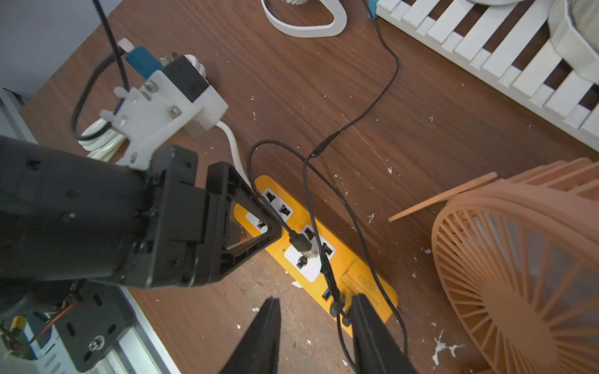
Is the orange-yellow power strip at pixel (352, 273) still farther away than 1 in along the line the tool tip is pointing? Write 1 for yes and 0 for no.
1

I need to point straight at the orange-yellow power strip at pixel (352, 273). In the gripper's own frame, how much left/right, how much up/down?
Right 1.4 in, down 1.8 in.

